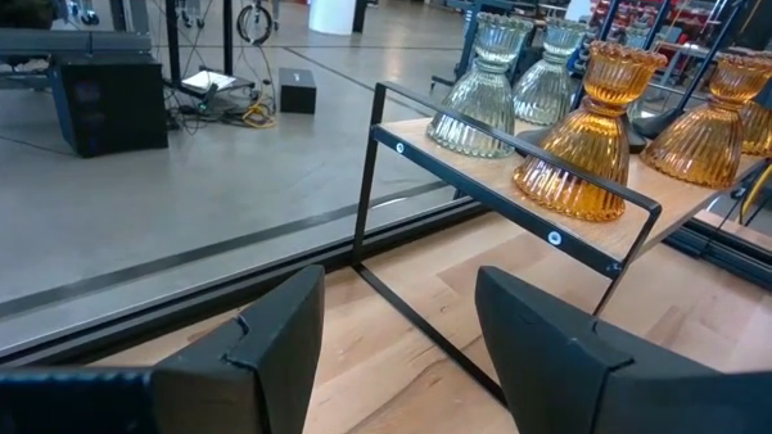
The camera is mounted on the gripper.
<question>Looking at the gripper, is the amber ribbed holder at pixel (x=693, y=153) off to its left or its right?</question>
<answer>right</answer>
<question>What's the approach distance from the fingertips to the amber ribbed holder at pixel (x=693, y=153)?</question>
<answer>9.0 inches</answer>
